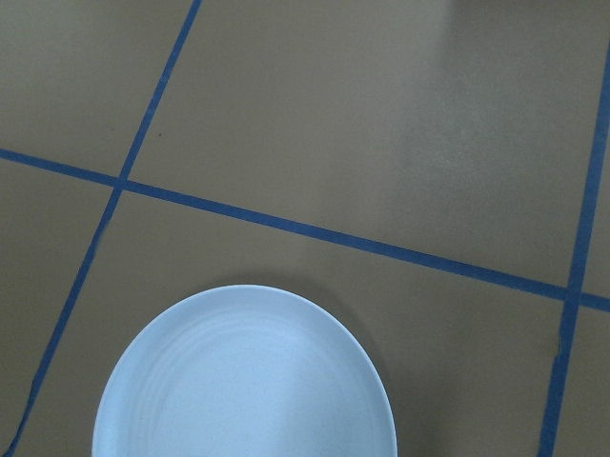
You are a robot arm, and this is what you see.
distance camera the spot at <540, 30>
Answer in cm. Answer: around 38.7 cm
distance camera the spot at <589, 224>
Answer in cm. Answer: around 33.9 cm
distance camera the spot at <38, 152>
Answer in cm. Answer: around 45.1 cm
